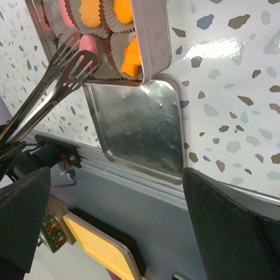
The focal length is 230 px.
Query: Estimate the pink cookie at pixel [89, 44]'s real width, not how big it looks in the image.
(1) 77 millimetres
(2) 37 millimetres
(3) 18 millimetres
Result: 3
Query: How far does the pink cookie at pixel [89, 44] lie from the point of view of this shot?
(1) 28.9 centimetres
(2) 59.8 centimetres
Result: 1
